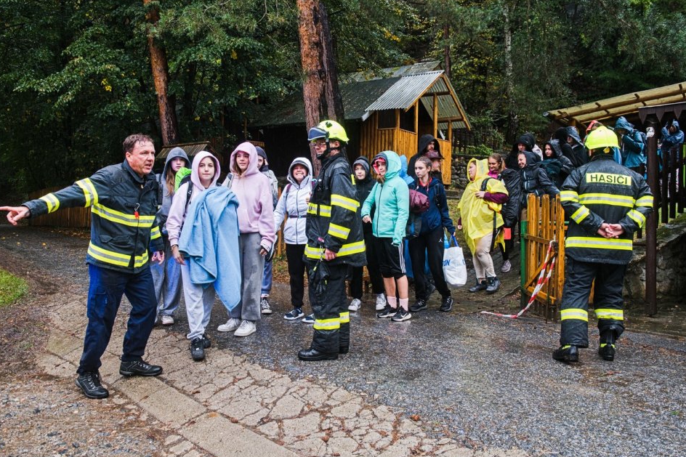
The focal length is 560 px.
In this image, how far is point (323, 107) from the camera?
10.1m

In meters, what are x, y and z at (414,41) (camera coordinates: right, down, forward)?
(4.12, -10.79, 32.33)

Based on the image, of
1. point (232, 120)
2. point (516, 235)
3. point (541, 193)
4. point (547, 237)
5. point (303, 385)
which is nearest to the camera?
point (303, 385)

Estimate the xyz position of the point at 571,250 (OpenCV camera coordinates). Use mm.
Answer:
(2049, 195, 5031)

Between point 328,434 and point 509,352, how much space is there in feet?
7.71

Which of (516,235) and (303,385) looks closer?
(303,385)

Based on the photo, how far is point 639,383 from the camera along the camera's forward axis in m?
4.42

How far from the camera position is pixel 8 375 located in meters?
5.02

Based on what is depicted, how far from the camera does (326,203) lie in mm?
5118

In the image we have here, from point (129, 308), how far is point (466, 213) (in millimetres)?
4973

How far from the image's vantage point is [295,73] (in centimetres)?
1306

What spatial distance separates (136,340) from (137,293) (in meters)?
0.43

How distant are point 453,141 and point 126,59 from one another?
14.1m

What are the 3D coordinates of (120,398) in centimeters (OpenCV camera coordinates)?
(-175, 134, 444)

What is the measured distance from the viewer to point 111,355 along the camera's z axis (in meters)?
5.34

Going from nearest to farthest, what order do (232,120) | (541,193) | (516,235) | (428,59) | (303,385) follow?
(303,385) → (541,193) → (516,235) → (232,120) → (428,59)

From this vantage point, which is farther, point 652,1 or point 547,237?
point 652,1

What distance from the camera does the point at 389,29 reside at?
17.2 meters

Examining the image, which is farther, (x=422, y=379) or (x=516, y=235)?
(x=516, y=235)

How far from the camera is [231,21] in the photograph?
37.5ft

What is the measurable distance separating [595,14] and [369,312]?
13.2 meters

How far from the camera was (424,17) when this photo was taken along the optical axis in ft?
86.2

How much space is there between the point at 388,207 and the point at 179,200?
2281 mm
